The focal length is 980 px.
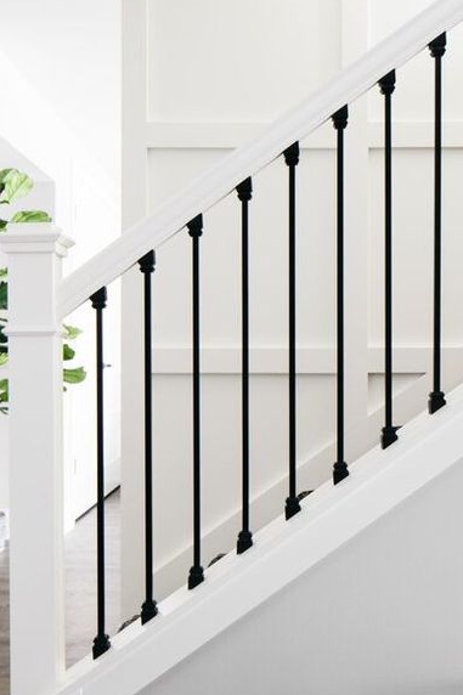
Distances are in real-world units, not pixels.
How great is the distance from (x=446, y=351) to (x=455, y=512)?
3.81 ft

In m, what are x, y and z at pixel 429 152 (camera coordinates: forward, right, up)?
(3.08, 0.63, 0.62)

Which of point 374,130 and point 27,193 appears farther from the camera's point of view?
point 27,193

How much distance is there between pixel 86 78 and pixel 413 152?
2.68 metres

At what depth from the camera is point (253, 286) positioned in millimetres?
3102

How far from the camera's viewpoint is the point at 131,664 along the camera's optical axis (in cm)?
199

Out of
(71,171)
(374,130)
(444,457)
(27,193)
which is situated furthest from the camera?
(71,171)

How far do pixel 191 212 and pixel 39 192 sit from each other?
405 cm

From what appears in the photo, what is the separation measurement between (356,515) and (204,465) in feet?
3.99

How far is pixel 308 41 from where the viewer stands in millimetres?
3107

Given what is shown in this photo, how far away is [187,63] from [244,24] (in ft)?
0.71

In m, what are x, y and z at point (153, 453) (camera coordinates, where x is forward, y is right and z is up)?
(3.20, -0.25, -0.35)

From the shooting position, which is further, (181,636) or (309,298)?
(309,298)

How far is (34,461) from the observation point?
204 centimetres

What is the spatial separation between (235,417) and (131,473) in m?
0.37

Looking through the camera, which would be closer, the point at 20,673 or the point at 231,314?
the point at 20,673

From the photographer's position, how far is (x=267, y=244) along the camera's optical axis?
3.10 m

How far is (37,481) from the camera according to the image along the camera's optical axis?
80.0 inches

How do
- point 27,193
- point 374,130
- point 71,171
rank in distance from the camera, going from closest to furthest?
point 374,130
point 27,193
point 71,171

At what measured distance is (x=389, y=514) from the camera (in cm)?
196

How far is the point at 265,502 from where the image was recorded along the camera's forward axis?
120 inches

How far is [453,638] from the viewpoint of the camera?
6.44 feet

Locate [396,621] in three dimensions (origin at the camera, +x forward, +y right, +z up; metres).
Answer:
(1.97, 0.34, -0.56)
